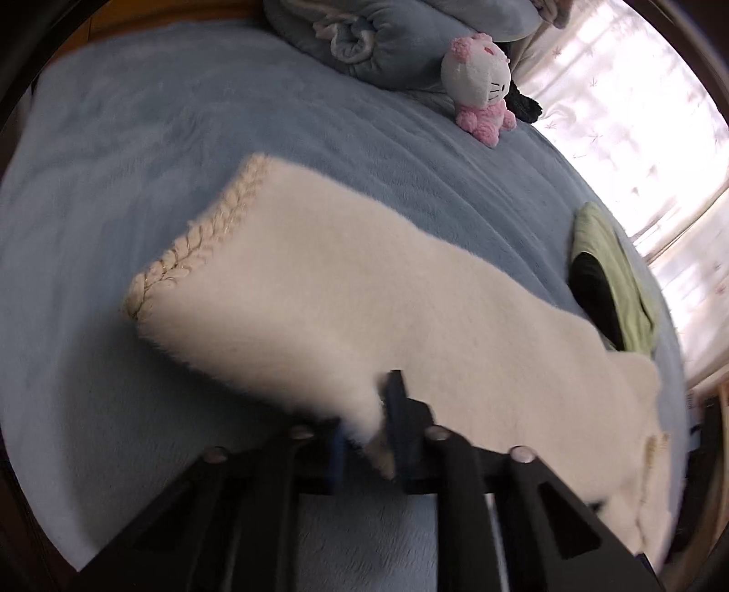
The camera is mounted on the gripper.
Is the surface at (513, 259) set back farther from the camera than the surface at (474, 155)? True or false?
False
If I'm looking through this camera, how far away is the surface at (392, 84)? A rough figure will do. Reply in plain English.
The range from the camera to the surface at (392, 84) is 0.37 metres.
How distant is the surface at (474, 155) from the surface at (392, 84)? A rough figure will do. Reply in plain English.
As the crow flies, the surface at (392, 84) to the surface at (474, 155) is 0.20 metres.
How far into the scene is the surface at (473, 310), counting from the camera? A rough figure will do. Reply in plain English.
From where the picture was taken, the surface at (473, 310) is about 0.17 metres away.
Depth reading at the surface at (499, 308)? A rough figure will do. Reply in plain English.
The photo places the surface at (499, 308) at a depth of 0.18 metres.
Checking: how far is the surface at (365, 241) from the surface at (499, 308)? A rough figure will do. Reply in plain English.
Measured point to point, the surface at (365, 241) and the surface at (499, 308) are 0.11 metres apart.
